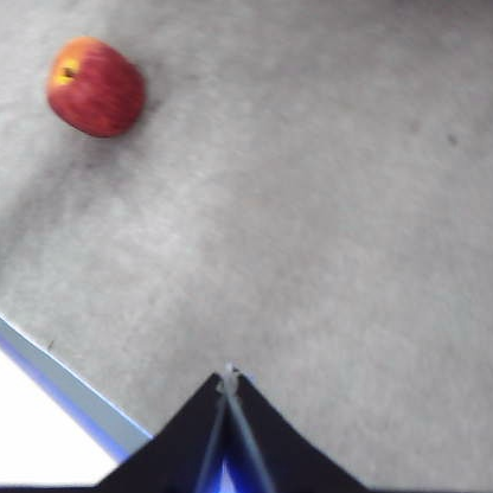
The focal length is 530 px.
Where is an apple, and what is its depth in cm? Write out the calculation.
Pixel: (96, 88)
Opposite edges: (77, 127), (115, 50)
Span in the image = sqrt((115 - 77)^2 + (127 - 50)^2) = 86 px
Physical span ≈ 6.6 cm
Distance from the camera = focal length * physical span / span in the image = 530 * 6.6 / 86 = 40.7 cm
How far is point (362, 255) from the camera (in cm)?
32.8
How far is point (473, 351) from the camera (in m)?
0.285
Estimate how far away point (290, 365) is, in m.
0.331
